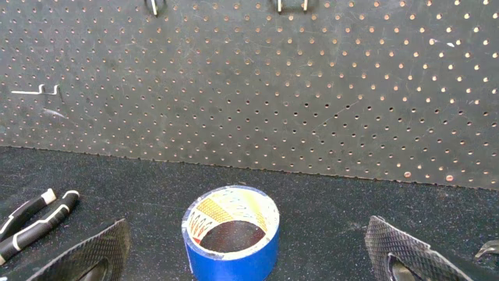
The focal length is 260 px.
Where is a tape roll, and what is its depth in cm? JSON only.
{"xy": [231, 218], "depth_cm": 28.6}
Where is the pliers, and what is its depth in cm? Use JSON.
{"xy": [16, 238], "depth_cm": 27.5}
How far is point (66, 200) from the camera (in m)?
0.326
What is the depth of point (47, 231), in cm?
29.3
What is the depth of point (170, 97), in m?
0.363
